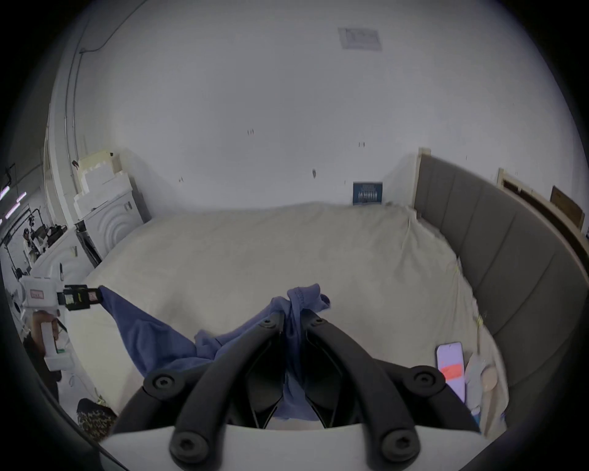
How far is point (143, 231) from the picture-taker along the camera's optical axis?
0.978 metres

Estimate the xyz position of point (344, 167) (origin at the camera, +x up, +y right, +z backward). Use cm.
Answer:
(38.2, 27.7, -89.6)

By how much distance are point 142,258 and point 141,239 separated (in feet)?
1.002

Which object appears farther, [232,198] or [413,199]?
[232,198]

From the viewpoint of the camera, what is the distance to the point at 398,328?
1.067 ft

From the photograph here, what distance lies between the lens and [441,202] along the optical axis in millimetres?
538

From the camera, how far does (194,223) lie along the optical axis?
0.982m

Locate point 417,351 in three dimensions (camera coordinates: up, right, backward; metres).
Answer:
(-0.254, 0.270, -0.264)

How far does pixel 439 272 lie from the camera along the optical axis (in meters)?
0.415

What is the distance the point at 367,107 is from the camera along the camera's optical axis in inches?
27.26

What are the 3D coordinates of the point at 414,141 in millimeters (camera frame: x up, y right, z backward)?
(524, 664, -725)

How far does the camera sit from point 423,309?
0.341 meters

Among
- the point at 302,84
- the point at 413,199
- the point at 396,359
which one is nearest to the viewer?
the point at 396,359

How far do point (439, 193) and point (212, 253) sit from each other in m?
0.984

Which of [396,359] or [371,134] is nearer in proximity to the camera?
[396,359]

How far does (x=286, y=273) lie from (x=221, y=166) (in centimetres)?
85.8

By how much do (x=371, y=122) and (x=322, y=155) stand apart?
12.78 inches

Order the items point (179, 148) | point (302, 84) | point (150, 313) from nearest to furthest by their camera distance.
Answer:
1. point (150, 313)
2. point (302, 84)
3. point (179, 148)

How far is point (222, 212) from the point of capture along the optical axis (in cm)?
106.5

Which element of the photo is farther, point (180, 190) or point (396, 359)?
point (180, 190)

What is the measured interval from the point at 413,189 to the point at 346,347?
3.645 feet

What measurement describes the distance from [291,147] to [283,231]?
488mm

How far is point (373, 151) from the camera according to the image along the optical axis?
818 mm
